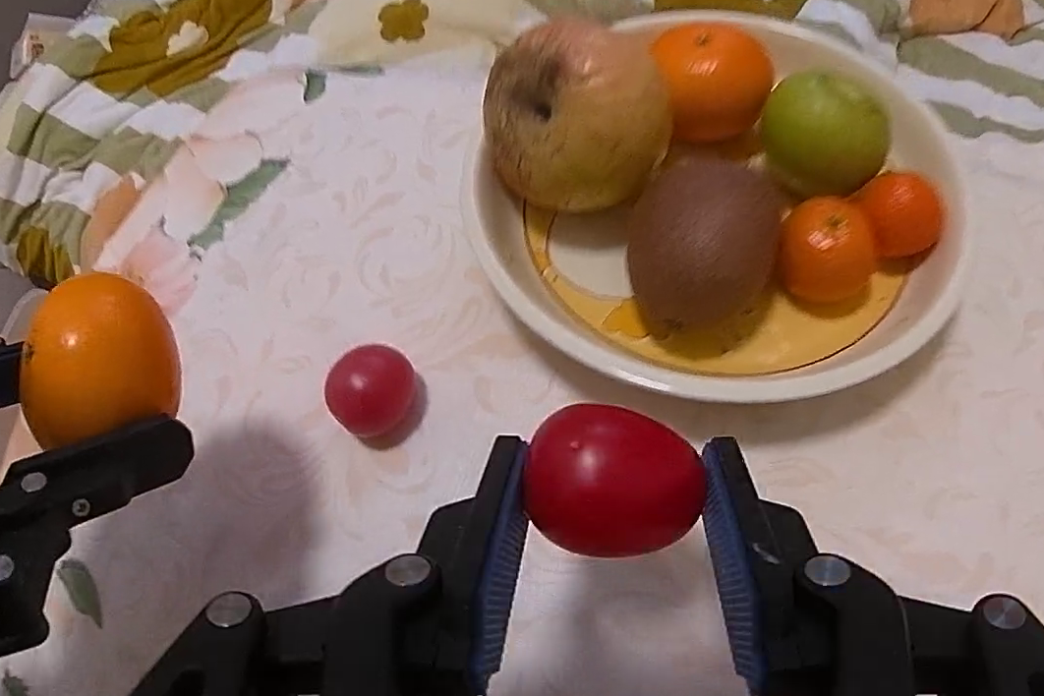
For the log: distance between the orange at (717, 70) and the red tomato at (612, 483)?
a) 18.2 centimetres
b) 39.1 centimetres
a) 18.2 centimetres
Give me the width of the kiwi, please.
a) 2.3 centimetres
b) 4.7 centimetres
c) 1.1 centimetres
b) 4.7 centimetres
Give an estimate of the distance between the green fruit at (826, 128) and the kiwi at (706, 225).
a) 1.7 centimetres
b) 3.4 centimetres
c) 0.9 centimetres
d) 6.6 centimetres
d) 6.6 centimetres
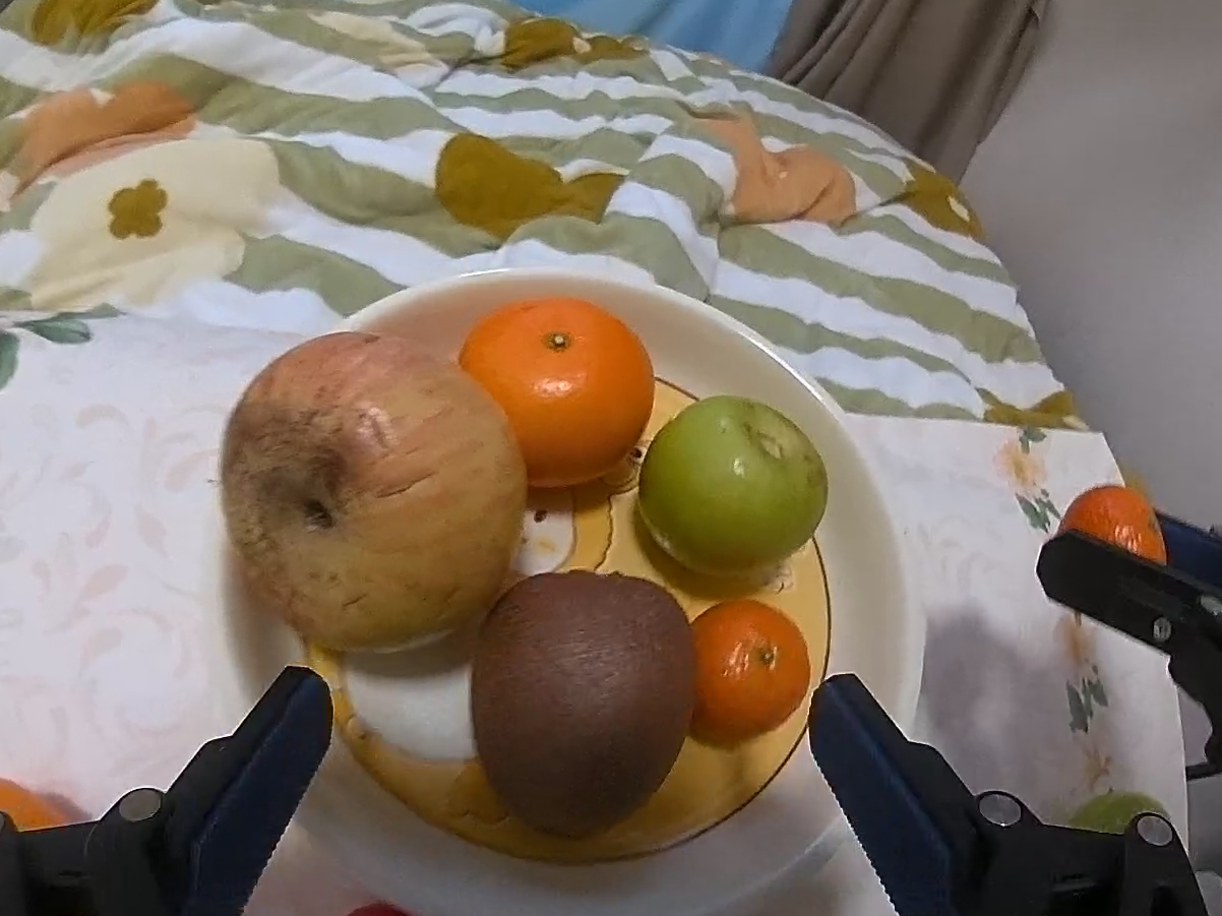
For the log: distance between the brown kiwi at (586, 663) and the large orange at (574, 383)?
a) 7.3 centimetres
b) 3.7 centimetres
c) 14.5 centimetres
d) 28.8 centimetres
a) 7.3 centimetres
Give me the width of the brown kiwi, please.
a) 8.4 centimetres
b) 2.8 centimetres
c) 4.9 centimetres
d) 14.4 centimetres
c) 4.9 centimetres
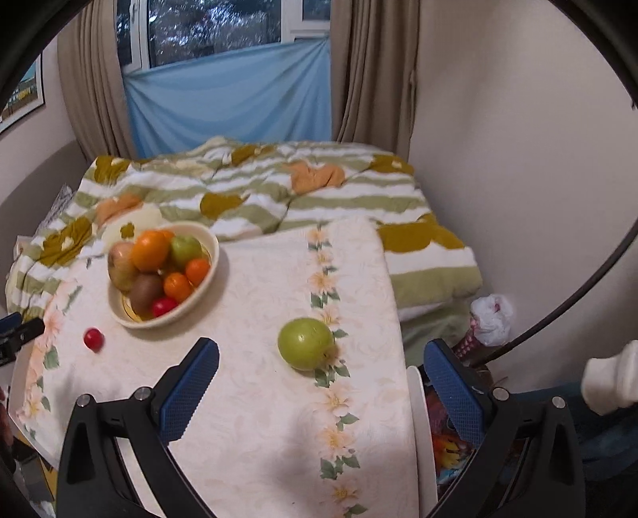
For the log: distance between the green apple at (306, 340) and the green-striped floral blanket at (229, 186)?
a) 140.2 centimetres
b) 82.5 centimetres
b) 82.5 centimetres
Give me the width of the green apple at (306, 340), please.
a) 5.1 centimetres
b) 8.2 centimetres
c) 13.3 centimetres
a) 5.1 centimetres
